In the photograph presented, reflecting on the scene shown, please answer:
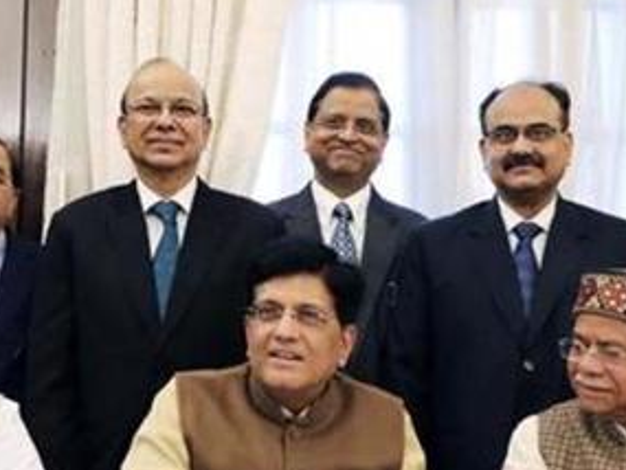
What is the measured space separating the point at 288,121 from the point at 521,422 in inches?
64.6

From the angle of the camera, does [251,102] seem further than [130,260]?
Yes

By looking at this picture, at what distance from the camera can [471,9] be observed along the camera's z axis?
15.1 feet

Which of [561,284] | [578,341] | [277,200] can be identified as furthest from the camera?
[277,200]

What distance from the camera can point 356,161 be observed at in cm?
376

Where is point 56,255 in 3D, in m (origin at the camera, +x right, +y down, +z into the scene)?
(-0.58, 0.05, 3.37)

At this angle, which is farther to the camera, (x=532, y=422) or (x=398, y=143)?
(x=398, y=143)

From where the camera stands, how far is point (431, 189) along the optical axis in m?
4.52

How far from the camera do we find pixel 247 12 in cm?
434

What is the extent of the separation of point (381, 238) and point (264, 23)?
0.88 m

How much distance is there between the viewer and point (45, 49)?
14.5 feet

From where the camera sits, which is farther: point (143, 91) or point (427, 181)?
point (427, 181)

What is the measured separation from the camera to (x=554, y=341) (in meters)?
3.41

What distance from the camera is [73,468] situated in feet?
10.7

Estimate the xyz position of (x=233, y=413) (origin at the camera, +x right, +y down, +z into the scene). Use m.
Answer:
(-0.15, 0.35, 2.92)

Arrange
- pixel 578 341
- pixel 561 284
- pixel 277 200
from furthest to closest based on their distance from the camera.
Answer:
pixel 277 200 > pixel 561 284 > pixel 578 341

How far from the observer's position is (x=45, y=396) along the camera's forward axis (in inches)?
128

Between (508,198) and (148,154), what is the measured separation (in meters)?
0.85

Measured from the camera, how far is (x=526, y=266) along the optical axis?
11.5 ft

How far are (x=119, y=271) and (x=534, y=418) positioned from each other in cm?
99

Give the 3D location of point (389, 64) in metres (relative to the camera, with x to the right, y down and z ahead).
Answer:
(0.23, -0.52, 4.60)

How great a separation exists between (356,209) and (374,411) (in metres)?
0.97

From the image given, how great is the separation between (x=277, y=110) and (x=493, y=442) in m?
1.51
